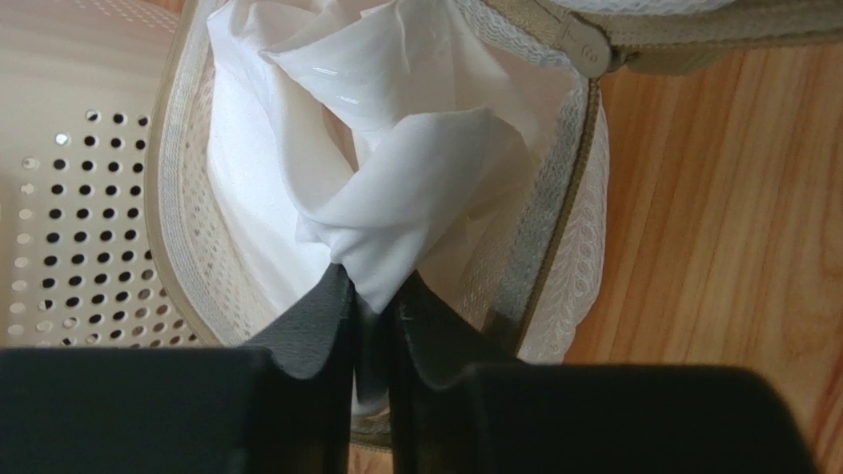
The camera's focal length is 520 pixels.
> Depth of the white bra near (x=387, y=162) from the viewer?
A: 6.4 inches
B: 3.9 inches
B
> How much do the fingers need to go left or right to get in line with the white bra near (x=387, y=162)?
Right by 0.1 inches
